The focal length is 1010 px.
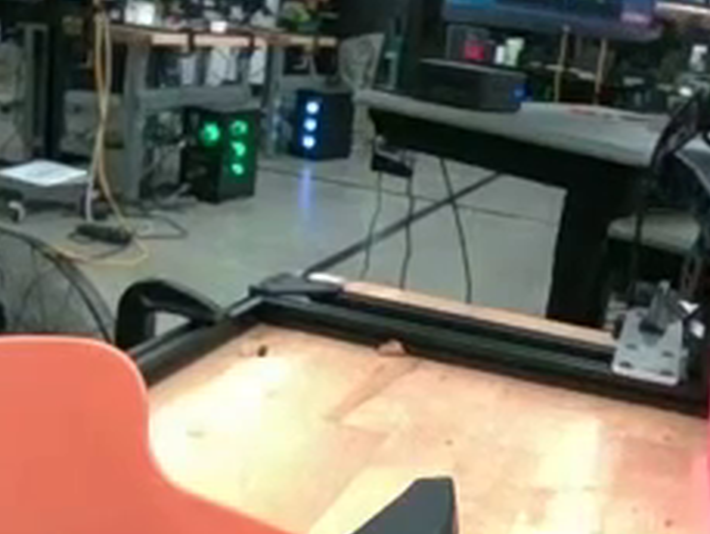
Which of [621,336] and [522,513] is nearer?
[522,513]

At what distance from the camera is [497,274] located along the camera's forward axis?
325.6 centimetres

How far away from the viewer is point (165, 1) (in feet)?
16.45

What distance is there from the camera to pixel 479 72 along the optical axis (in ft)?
4.25

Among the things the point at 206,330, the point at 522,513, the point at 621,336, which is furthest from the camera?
the point at 621,336

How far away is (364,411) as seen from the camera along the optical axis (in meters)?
0.67

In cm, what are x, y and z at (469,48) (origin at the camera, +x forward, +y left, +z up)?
(134.0, -15.6, 28.7)

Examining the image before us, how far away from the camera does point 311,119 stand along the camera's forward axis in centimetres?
555.5

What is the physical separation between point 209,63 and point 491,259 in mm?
2508

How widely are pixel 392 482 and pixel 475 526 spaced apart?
6.2 centimetres

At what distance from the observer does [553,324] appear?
34.48 inches

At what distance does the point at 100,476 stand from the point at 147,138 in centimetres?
462.4

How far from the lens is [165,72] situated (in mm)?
5132

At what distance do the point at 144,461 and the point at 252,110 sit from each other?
15.762 ft

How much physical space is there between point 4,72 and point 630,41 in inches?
157.27

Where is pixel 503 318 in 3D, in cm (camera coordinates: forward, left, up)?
(87.8, -13.3, -4.6)

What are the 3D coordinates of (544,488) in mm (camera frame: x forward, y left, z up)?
(588, -114, -133)

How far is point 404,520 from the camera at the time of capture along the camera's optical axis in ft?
0.30

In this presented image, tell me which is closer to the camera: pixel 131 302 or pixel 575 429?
pixel 575 429

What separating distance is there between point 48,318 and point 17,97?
3.08 m

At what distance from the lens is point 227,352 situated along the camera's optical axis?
0.76 metres

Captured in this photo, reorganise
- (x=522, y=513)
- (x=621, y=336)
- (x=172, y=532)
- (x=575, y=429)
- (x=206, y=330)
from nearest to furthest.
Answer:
(x=172, y=532)
(x=522, y=513)
(x=575, y=429)
(x=206, y=330)
(x=621, y=336)

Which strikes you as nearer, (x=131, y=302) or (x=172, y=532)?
(x=172, y=532)
